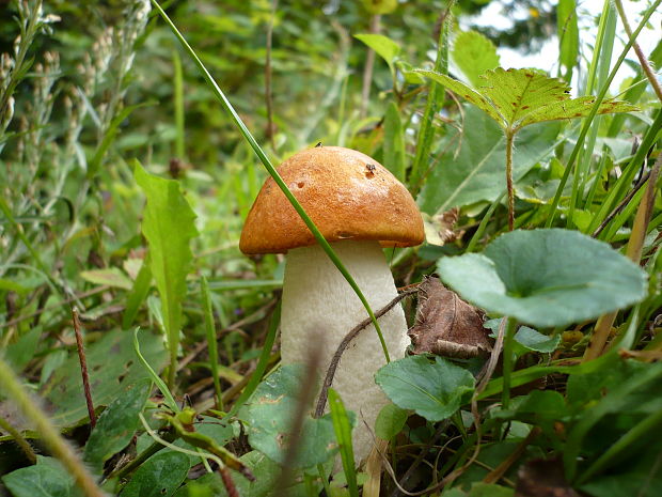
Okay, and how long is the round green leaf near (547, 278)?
About 0.047 m.
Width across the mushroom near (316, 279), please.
0.060 m wide.
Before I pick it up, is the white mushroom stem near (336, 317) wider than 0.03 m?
Yep.
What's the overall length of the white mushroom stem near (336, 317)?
My estimate is 0.074 m.
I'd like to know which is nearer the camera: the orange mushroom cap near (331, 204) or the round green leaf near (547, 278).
The round green leaf is the nearer one.
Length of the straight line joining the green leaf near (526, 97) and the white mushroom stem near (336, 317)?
Close to 0.095 m.
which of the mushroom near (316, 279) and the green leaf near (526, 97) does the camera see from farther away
Farther: the mushroom
